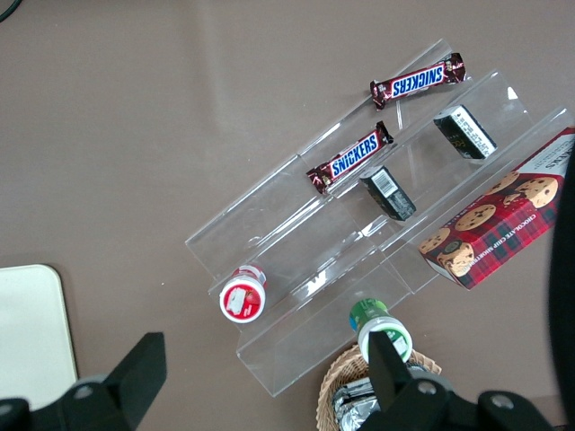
Operator: Tell me if pixel 314,415 is nearer to the camera than 0.4 m. Return a boolean.
Robot: false
Operator: am i right that pixel 341,270 is further from camera than pixel 176,365
Return a boolean.
Robot: false
Operator: How far back is pixel 232,176 relative to pixel 526,177, as seen by the camera (metres)? Digits only.
Robot: 0.176
Operator: What's the distance to pixel 297,196 from the camera position (metres)? Digits only.
Robot: 0.577
Operator: distance pixel 341,270 and pixel 109,180
(Unit: metres) Digits only.
Robot: 0.392
